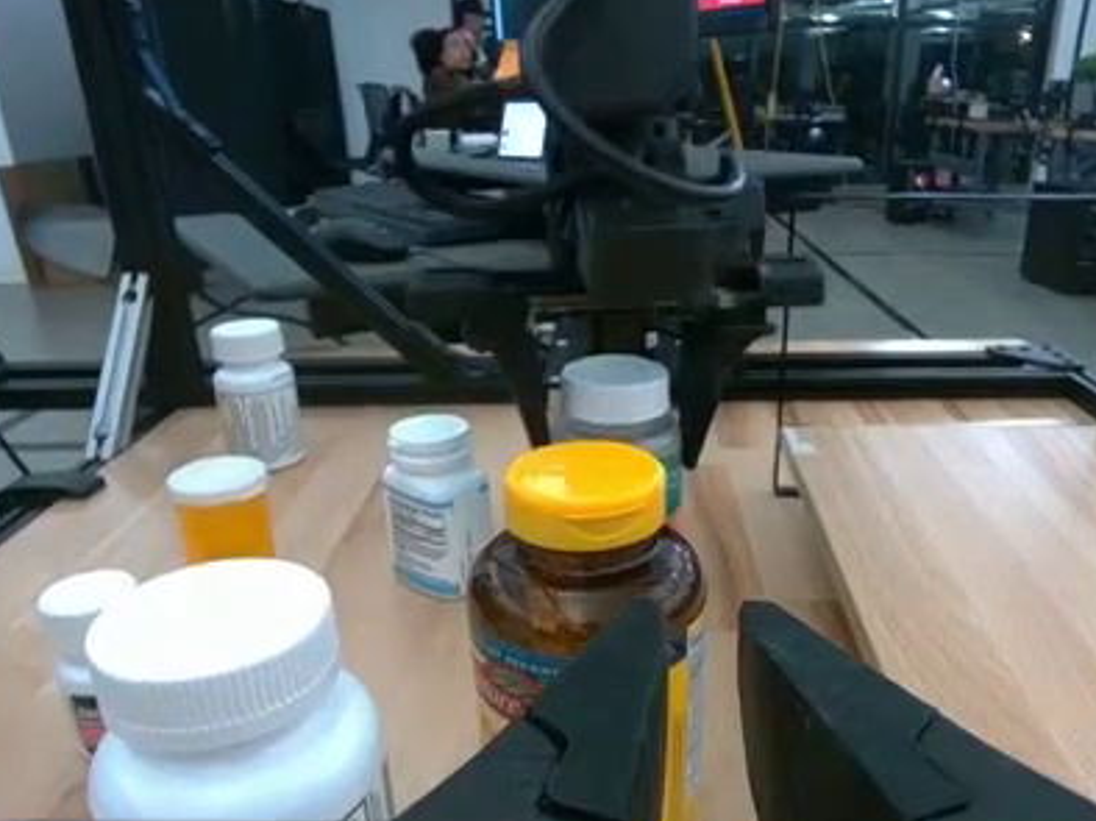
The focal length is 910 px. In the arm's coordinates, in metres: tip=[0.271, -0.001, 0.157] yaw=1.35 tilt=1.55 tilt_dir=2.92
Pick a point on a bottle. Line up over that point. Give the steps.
Bottle: at (246, 736)
Where the gripper would land: below the picture
Error right in the picture ≈ -0.089 m
Error up in the picture ≈ 0.059 m
Picture right, in the arm's axes = (cos(yaw), sin(yaw)) = (cos(1.35), sin(1.35)) = (0.219, 0.976)
Picture up, in the arm's axes = (-sin(yaw), cos(yaw)) = (-0.976, 0.219)
Move = error right × picture right + error up × picture up = -0.089 × (0.219, 0.976) + 0.059 × (-0.976, 0.219) = (-0.077, -0.074) m
Target = tip + move = (0.271, -0.001) + (-0.077, -0.074) = (0.194, -0.075) m
Distance to move = √((-0.077)² + (-0.074)²) = 0.107 m
Lined up to begin with (within 0.02 m)? 0.107 ≥ 0.02, so no
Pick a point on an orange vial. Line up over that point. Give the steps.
Orange vial: at (221, 510)
Where the gripper would land: below the picture
Error right in the picture ≈ -0.199 m
Error up in the picture ≈ 0.290 m
Picture right, in the arm's axes = (cos(yaw), sin(yaw)) = (cos(1.35), sin(1.35)) = (0.219, 0.976)
Picture up, in the arm's axes = (-sin(yaw), cos(yaw)) = (-0.976, 0.219)
Move = error right × picture right + error up × picture up = -0.199 × (0.219, 0.976) + 0.290 × (-0.976, 0.219) = (-0.327, -0.131) m
Target = tip + move = (0.271, -0.001) + (-0.327, -0.131) = (-0.056, -0.132) m
Distance to move = √((-0.327)² + (-0.131)²) = 0.352 m
Lined up to begin with (within 0.02 m)? 0.352 ≥ 0.02, so no
